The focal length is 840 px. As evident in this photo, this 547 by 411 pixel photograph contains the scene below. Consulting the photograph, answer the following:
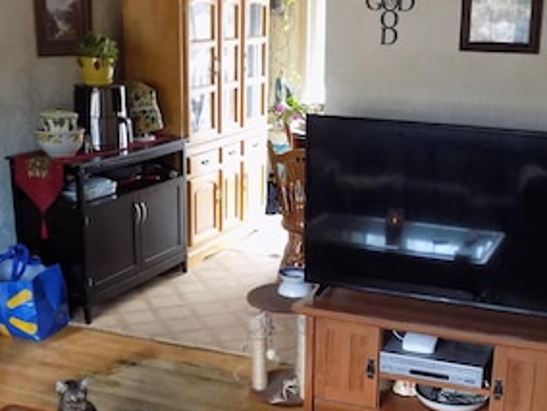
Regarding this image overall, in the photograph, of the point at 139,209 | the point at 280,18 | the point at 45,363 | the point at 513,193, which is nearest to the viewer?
the point at 513,193

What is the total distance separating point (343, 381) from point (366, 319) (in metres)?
0.31

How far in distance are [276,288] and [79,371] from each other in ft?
3.33

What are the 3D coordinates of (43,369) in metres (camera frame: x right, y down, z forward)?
(-1.08, 0.77, 3.94)

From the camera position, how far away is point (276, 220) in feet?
22.0

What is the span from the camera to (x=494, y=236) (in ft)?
10.2

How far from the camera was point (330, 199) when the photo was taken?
11.0ft

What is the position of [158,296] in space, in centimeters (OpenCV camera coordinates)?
(-67, 54, 497)

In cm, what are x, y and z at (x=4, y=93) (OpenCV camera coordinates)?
(-137, -56, 452)

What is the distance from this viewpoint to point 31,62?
15.4ft

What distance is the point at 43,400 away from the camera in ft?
11.9

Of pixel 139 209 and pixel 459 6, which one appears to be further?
pixel 139 209

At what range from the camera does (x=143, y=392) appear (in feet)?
12.1

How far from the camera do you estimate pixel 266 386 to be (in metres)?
3.70

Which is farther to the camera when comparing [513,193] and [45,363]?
[45,363]

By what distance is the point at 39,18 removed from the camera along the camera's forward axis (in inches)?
185

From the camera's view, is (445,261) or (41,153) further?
(41,153)

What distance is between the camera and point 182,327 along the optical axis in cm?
450

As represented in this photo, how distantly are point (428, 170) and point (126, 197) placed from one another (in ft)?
6.95

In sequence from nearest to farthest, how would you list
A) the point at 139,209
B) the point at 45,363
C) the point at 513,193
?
the point at 513,193 → the point at 45,363 → the point at 139,209

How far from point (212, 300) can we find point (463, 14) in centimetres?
236

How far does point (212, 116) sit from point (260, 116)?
0.75 meters

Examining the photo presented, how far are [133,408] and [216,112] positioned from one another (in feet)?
8.51
